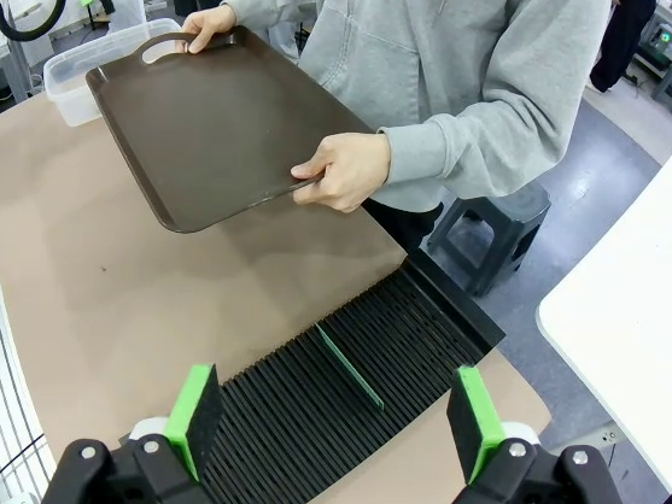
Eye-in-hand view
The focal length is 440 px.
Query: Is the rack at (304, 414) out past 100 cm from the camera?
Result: No.
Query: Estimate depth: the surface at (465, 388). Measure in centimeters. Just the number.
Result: 12.0
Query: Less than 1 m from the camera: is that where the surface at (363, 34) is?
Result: Yes.
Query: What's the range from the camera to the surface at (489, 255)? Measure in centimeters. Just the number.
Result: 149.8
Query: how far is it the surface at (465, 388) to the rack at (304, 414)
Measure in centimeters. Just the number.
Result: 41.1
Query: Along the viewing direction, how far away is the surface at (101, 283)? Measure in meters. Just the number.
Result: 0.583
